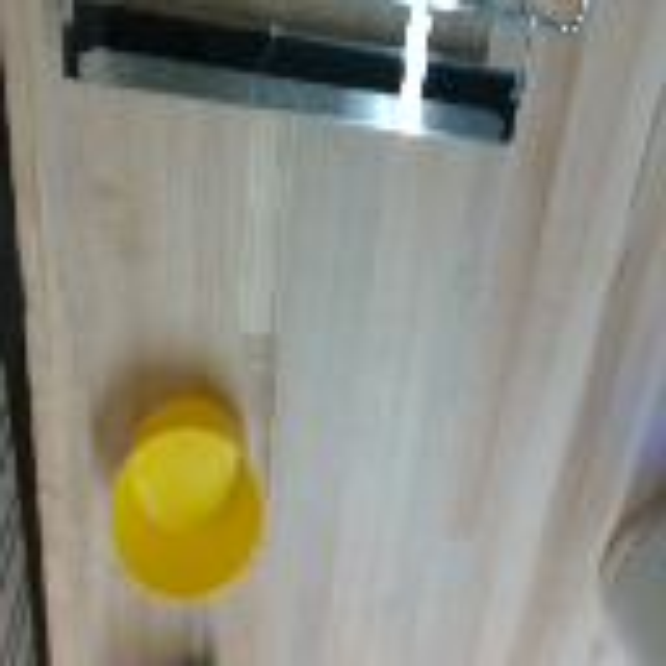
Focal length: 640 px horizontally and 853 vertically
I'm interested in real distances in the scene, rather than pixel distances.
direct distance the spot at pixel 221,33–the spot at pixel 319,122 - 88 mm
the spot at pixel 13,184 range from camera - 437 mm
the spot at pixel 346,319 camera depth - 511 mm
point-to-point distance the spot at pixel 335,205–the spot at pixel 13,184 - 220 mm
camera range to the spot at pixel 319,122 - 445 mm
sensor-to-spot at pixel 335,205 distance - 471 mm
